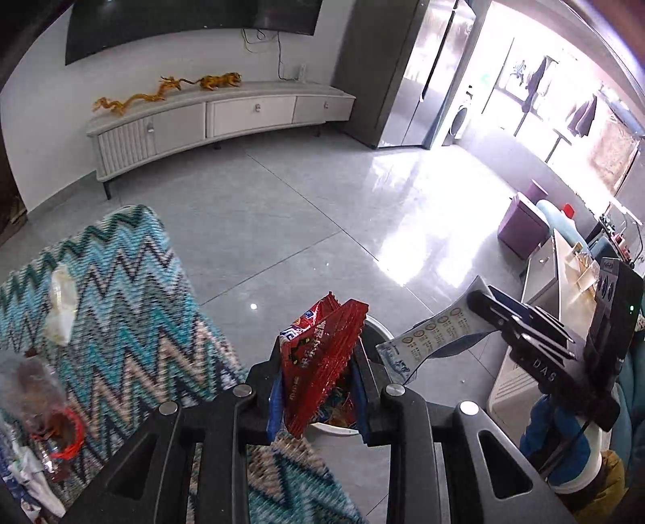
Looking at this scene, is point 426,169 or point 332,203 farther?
point 426,169

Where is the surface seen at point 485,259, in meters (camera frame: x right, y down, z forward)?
(0.976, -0.126, 1.214)

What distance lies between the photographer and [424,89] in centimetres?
143.9

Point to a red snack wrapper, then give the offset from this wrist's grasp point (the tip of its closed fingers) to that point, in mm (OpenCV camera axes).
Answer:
(322, 362), offset (2, -3, -37)

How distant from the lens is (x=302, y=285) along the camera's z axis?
83.9 cm

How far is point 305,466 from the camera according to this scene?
15.7 cm

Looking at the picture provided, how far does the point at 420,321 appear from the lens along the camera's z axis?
0.855 m

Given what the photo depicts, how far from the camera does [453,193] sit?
1649 millimetres

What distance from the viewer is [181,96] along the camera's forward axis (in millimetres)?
872

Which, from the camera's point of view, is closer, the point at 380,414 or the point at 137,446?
the point at 137,446

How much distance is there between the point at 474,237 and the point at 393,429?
5.294ft

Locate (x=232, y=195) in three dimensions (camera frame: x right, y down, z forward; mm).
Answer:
(-394, -392, 1050)

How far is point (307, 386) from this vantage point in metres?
0.092

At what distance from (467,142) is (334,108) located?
2.576 m

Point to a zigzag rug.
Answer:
(120, 289)

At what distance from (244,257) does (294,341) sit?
80.3 centimetres

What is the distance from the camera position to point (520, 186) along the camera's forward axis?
2487 mm

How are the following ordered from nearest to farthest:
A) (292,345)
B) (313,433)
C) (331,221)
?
(292,345)
(313,433)
(331,221)

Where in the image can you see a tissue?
[61, 307]

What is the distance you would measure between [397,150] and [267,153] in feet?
3.945
